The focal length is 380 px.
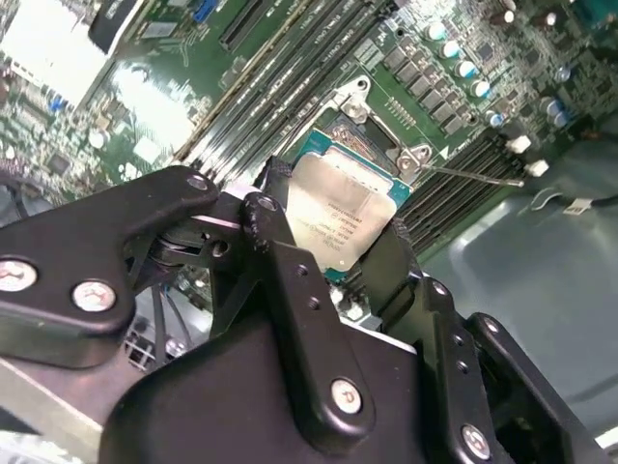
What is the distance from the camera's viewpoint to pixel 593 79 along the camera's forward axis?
217mm

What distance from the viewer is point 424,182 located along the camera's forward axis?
244 millimetres

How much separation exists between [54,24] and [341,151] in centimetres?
17.2

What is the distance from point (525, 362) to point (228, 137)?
0.618 feet

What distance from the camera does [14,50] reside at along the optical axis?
0.659 feet

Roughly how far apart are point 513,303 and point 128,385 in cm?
19.6

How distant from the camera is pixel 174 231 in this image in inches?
4.02

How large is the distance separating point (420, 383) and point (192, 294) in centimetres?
22.8

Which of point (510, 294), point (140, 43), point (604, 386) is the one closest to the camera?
point (604, 386)

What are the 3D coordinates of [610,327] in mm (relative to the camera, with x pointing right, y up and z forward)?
(127, -41, 158)

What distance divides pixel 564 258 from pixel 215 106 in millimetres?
206

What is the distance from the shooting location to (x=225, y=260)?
10.9 cm

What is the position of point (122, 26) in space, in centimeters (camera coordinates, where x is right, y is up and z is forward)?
(-6.9, 7.6, 14.1)

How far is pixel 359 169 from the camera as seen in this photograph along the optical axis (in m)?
0.143

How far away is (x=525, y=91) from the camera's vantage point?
8.64 inches

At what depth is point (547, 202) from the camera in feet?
0.745

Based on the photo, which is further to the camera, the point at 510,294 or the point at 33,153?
the point at 33,153

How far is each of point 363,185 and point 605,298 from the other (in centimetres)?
12.2

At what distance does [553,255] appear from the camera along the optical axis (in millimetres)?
202

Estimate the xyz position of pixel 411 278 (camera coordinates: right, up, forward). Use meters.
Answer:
(0.035, -0.017, 0.129)

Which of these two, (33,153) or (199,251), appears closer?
(199,251)

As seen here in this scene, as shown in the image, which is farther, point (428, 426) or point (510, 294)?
point (510, 294)

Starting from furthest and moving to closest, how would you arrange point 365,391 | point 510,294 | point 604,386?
point 510,294 > point 604,386 > point 365,391
